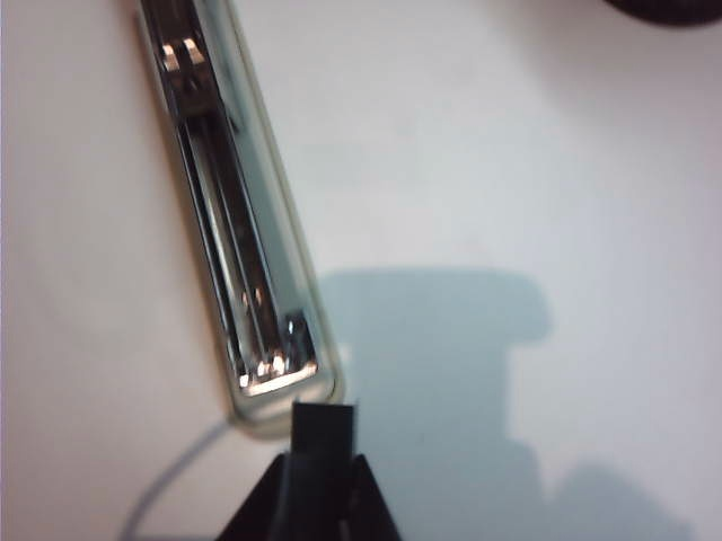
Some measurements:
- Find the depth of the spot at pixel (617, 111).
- It's 0.197 metres away.
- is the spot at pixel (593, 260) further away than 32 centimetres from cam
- No
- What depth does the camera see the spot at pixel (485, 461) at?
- Roughly 0.177 metres.
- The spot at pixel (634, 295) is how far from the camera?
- About 0.187 metres from the camera.
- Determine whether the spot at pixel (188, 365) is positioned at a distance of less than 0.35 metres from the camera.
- Yes
